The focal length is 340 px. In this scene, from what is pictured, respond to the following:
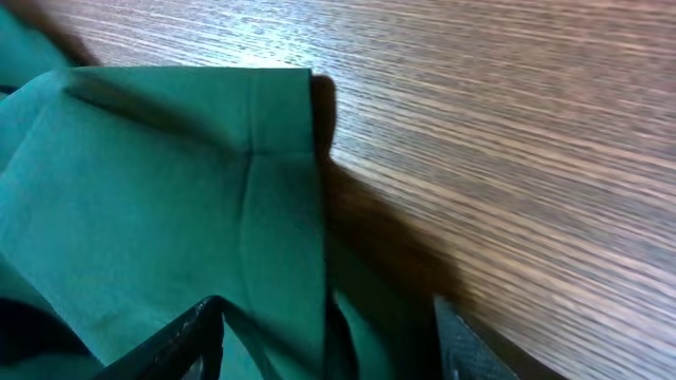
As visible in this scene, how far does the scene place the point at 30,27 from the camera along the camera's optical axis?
191 mm

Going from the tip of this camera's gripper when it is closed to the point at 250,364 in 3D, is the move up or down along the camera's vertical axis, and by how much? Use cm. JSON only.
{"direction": "down", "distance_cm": 2.1}

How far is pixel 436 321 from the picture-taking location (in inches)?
3.63

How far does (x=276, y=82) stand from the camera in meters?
0.122

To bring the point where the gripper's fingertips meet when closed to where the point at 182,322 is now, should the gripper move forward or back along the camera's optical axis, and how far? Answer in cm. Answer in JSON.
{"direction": "back", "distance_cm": 2.1}

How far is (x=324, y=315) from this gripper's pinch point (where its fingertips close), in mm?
9

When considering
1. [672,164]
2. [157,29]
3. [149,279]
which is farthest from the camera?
[157,29]

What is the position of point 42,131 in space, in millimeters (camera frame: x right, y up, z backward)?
(-112, 22, -131)

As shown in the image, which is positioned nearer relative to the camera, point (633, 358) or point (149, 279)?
point (633, 358)

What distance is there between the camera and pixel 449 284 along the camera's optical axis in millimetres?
107

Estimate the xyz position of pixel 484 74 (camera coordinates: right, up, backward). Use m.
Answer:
(0.044, 0.034, -0.100)

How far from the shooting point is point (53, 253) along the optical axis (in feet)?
0.429

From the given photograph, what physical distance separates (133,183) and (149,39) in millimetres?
79

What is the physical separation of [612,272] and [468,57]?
0.071 metres

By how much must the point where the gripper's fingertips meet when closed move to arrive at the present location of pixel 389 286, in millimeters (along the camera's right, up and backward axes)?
(18, 2, -19)

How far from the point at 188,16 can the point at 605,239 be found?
0.566ft

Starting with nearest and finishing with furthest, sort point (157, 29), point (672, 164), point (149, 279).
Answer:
point (672, 164) < point (149, 279) < point (157, 29)

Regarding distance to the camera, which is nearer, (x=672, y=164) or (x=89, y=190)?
(x=672, y=164)

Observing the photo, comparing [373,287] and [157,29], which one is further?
[157,29]

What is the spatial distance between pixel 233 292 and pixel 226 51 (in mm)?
96

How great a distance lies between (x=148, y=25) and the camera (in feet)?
0.523

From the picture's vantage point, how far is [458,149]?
104 millimetres

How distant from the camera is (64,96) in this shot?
129 millimetres

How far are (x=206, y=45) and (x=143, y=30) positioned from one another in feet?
0.139

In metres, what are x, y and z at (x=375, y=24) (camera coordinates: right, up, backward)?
(0.014, 0.055, -0.113)

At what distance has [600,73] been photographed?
0.088 metres

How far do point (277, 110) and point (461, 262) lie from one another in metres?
0.080
